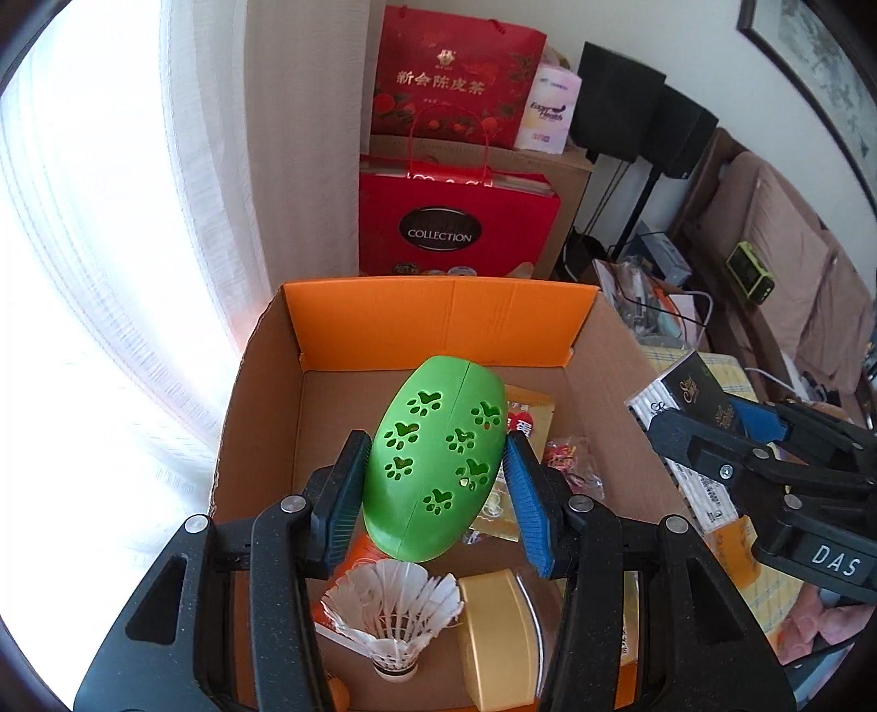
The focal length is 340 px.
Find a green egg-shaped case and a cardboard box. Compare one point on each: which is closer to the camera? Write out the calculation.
Green egg-shaped case: at (439, 438), depth ≈ 10.2 cm
Cardboard box: at (333, 349), depth ≈ 25.3 cm
Comparison: 10.2 < 25.3
Closer to the camera: green egg-shaped case
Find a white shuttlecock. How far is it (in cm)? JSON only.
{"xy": [388, 604], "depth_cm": 15.6}
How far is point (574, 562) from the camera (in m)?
0.061
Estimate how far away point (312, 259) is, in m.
0.334
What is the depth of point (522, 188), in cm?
41.4
